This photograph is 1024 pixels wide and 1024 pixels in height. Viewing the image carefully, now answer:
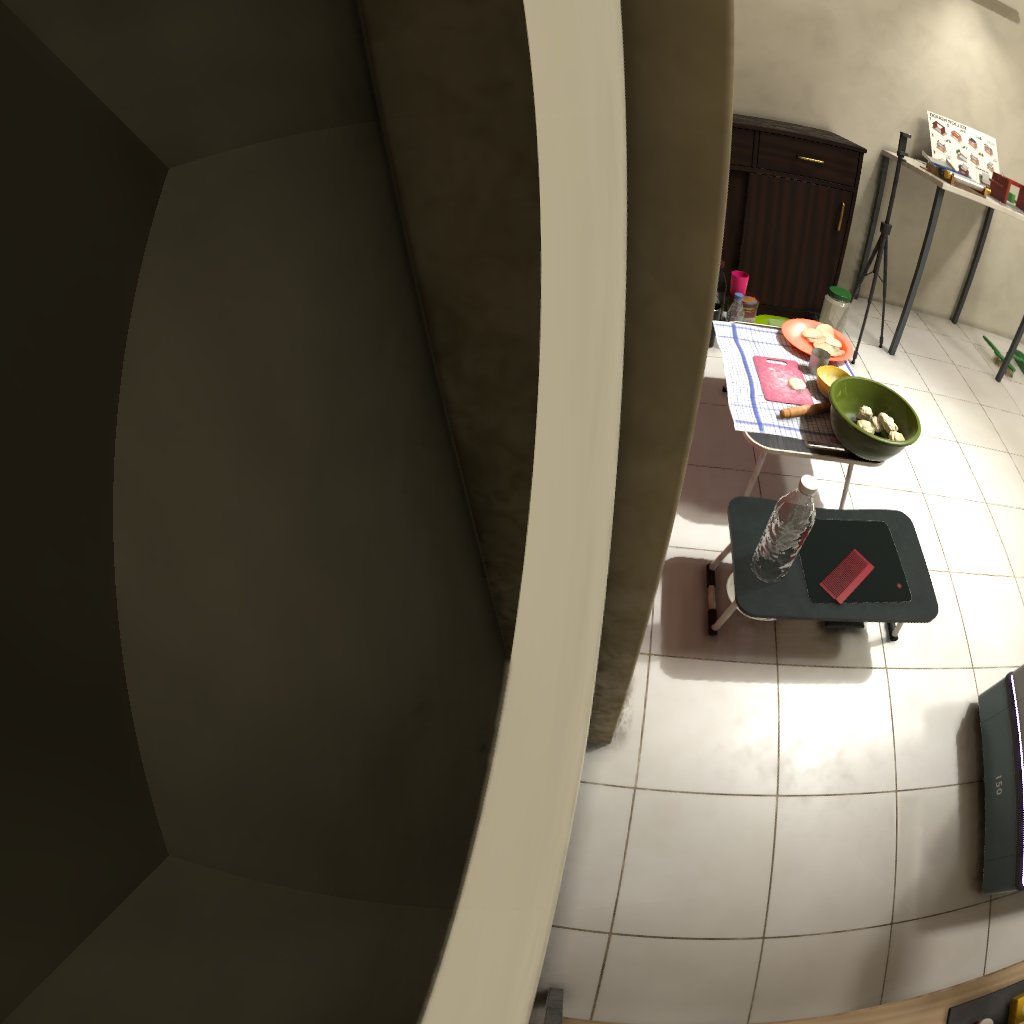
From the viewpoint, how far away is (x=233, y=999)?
123 millimetres

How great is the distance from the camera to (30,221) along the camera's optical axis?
6.3 cm

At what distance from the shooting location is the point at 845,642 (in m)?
0.999

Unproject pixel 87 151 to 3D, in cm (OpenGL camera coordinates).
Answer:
(-10.3, 8.8, -7.0)

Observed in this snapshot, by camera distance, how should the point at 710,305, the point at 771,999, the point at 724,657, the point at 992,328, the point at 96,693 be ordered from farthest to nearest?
1. the point at 992,328
2. the point at 724,657
3. the point at 771,999
4. the point at 710,305
5. the point at 96,693

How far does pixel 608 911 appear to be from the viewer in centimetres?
72.2

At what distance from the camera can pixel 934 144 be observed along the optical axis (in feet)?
4.034

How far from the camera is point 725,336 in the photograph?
54.12 inches

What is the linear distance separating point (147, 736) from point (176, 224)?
150 mm

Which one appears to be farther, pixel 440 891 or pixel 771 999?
pixel 771 999

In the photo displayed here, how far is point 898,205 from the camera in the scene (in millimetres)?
1617

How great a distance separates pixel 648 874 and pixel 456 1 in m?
1.131

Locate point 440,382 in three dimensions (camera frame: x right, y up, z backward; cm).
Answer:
(-4.7, 8.6, -32.6)

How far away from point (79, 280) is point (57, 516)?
5.7cm

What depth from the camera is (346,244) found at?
0.644 ft

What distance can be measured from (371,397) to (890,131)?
2.672 meters

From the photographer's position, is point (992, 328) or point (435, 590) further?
point (992, 328)

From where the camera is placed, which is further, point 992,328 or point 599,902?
point 992,328

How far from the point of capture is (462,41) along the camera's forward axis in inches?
6.26

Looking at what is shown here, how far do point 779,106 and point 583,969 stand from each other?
290.9 cm

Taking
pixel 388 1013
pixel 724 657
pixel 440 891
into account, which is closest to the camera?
pixel 388 1013

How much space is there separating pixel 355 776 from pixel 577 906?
2.573ft

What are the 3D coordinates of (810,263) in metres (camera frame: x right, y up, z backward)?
(1.236, 1.029, -1.676)
